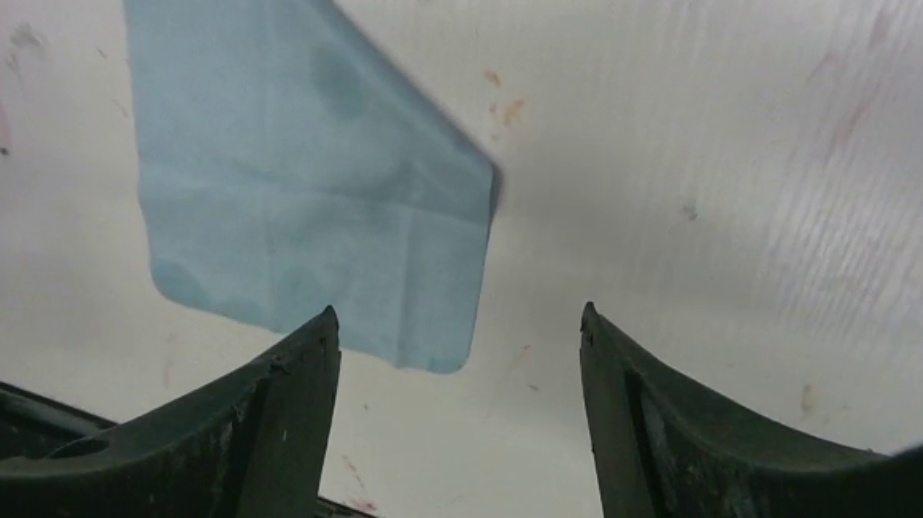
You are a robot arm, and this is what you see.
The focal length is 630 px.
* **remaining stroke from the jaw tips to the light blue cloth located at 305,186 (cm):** 7.7
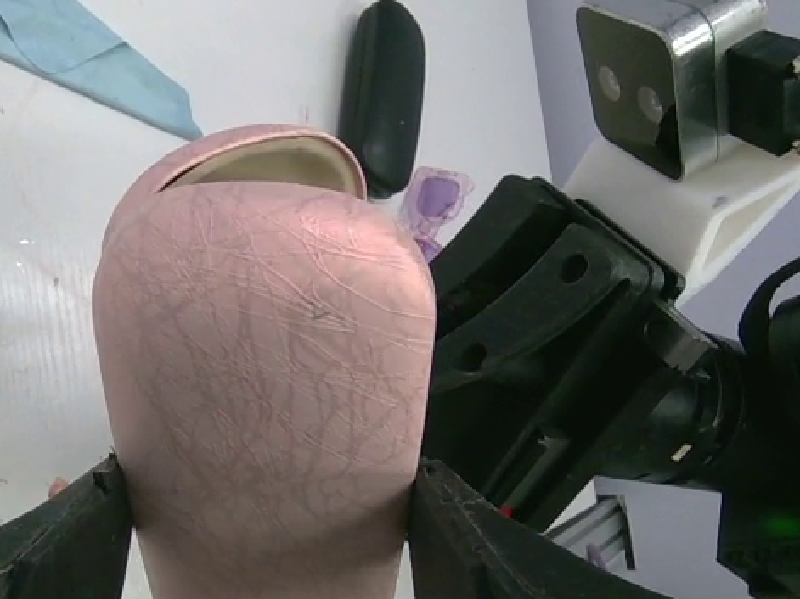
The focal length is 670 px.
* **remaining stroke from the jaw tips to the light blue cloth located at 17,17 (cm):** 28.1
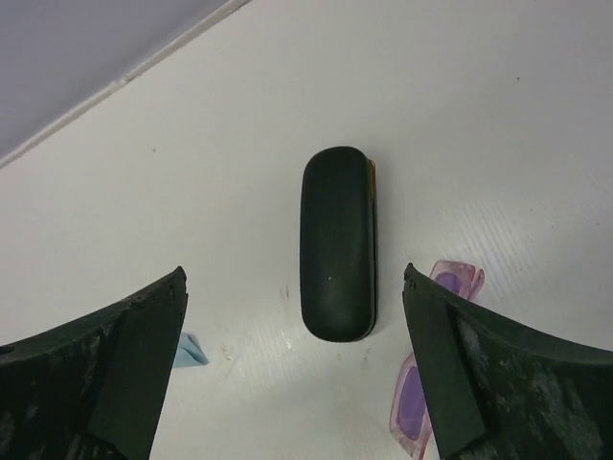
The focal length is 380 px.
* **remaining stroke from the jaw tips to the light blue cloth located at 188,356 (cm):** 6.2
